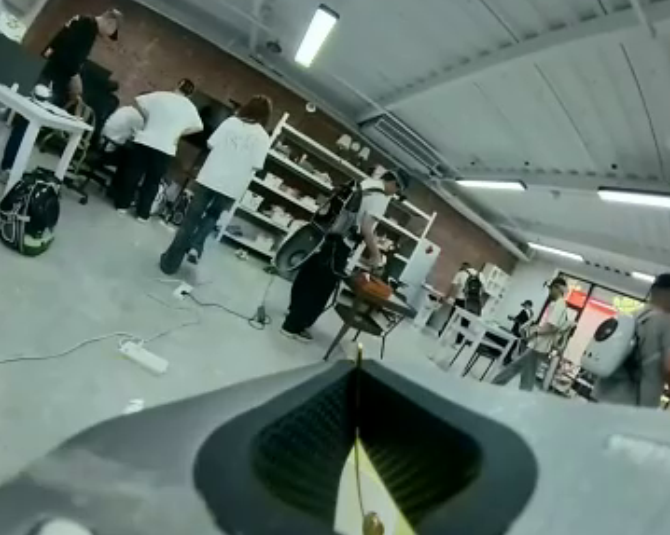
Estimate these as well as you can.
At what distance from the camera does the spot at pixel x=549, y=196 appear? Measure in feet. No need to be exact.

I'd estimate 11 feet.

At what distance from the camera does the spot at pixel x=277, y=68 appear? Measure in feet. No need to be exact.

I'd estimate 12 feet.

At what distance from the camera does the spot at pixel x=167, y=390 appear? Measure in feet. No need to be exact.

I'd estimate 4 feet.

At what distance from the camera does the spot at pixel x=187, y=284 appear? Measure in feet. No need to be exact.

I'd estimate 7 feet.

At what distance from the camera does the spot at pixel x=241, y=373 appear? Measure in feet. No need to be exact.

I'd estimate 5 feet.

